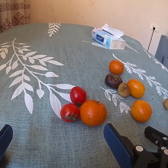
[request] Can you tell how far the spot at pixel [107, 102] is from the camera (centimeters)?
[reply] about 20.3 centimeters
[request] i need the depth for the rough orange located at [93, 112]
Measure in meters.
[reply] about 0.143 meters
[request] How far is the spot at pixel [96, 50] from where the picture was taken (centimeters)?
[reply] about 37.5 centimeters
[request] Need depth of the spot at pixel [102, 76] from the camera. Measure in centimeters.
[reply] about 26.6 centimeters
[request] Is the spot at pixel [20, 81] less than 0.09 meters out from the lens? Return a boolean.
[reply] false
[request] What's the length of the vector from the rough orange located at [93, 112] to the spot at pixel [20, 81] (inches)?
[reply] about 6.0 inches
